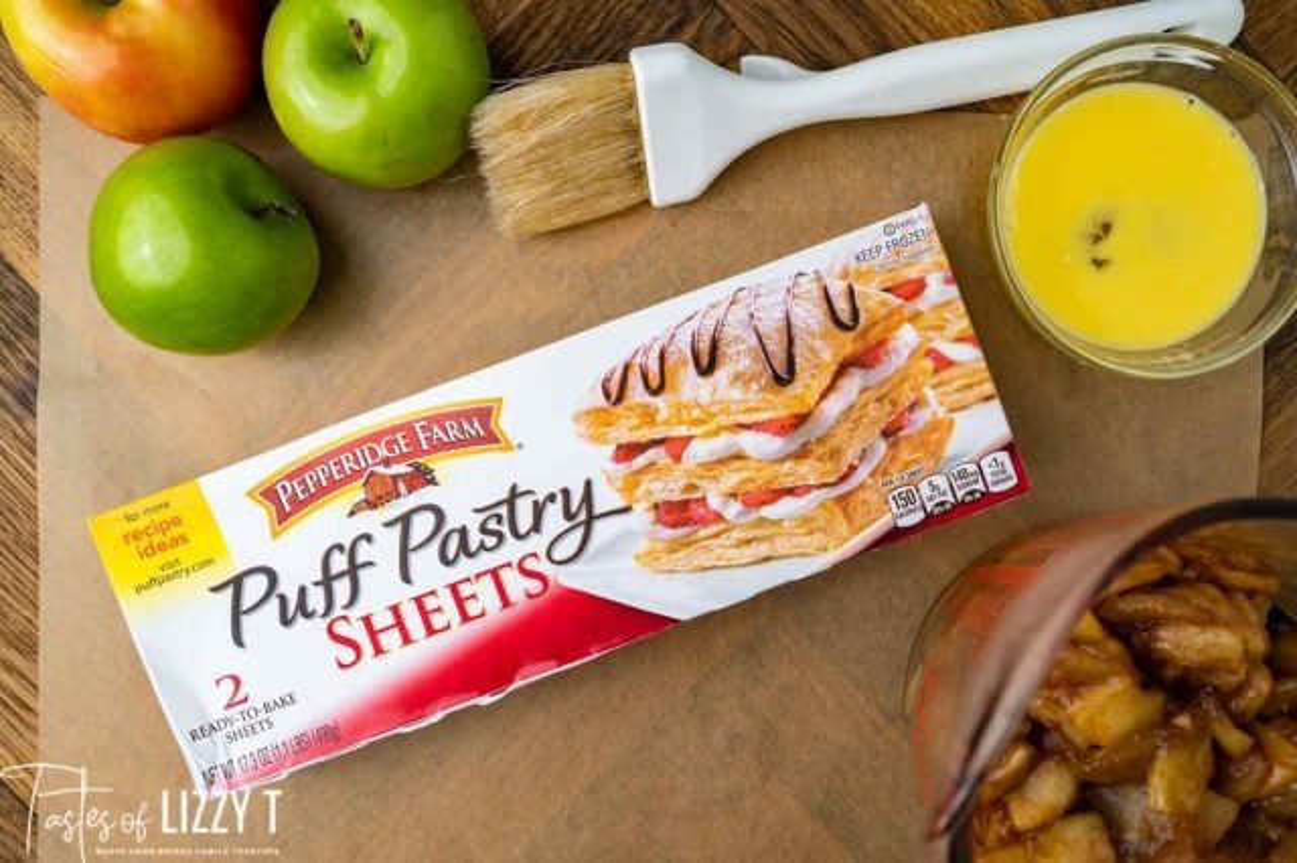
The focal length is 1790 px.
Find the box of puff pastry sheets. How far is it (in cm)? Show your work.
Pixel: (562, 507)
Opposite edges: (148, 661), (975, 345)
Size in the image = √((975 − 148)² + (661 − 345)²) = 885 px
True size ≈ 25.6 cm
Depth = focal length × true size / size in the image = 1790 × 25.6 / 885 = 51.8 cm
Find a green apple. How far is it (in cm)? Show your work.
Pixel: (201, 248)
Opposite edges: (96, 199), (309, 296)
Size in the image = √((309 − 96)² + (296 − 199)²) = 234 px
True size ≈ 6.6 cm
Depth = focal length × true size / size in the image = 1790 × 6.6 / 234 = 50.5 cm
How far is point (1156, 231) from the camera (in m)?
0.52
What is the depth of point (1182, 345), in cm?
53.0
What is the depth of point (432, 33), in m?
0.50
